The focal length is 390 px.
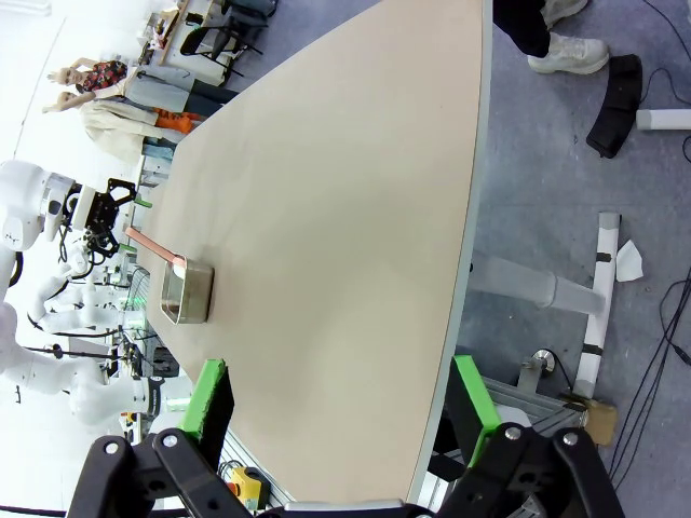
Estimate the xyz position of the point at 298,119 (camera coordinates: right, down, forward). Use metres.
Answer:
(-0.068, -0.205, 0.516)

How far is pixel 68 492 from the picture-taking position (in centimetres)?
254.5

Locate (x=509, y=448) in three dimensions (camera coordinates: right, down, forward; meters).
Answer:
(0.041, 0.046, 0.087)

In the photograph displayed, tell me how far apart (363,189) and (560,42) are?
3.701 feet

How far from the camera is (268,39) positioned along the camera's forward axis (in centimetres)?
314.2

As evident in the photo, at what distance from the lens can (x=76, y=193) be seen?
1.886 ft

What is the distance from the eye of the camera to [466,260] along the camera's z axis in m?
0.283

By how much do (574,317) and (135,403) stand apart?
1.288 m

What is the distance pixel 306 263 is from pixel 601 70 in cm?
117.2

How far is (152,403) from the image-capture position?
101.6 centimetres

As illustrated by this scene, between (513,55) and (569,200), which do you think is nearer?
(569,200)

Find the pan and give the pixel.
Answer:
(186, 292)

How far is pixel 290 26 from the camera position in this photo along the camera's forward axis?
280.3 cm

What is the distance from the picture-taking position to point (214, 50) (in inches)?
130.85

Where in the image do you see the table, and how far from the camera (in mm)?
(346,215), 395 mm

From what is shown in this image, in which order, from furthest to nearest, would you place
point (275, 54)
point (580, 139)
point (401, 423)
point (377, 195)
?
point (275, 54)
point (580, 139)
point (377, 195)
point (401, 423)

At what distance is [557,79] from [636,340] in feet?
2.822

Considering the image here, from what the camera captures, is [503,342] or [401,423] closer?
[401,423]

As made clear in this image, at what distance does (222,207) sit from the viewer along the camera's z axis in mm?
701
